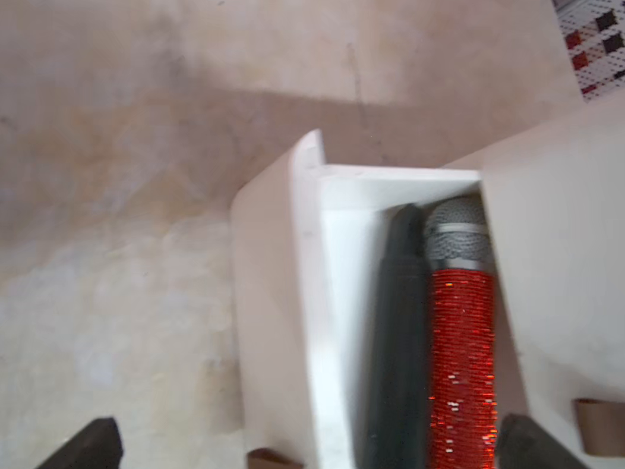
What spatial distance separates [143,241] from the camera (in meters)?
0.200

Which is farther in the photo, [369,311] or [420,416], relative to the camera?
[369,311]

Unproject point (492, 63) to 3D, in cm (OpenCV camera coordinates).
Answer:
(18.1, -16.2, 39.6)

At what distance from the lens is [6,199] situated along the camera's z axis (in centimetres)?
17.5

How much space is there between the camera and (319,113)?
0.895 ft

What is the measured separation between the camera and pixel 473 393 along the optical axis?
0.762 feet

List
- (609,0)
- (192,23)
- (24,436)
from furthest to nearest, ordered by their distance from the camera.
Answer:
(609,0) → (192,23) → (24,436)

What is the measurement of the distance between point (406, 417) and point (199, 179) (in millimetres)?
164

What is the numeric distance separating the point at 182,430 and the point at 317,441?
0.078 m

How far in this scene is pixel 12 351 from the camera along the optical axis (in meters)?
0.167

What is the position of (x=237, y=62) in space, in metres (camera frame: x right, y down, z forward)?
(-0.047, -0.102, 0.247)

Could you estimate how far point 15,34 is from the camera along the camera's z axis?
187mm

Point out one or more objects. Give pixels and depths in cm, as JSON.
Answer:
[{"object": "red glitter microphone", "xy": [463, 383], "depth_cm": 23.4}, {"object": "white drawer", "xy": [319, 329], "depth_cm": 15.9}, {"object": "black microphone", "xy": [395, 352], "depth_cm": 23.1}]

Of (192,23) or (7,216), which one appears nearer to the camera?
(7,216)

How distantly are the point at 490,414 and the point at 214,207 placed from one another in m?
0.189

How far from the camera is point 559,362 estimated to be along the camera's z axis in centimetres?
19.6

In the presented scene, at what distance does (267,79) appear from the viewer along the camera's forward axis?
25.5 cm

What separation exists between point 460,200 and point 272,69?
145 mm
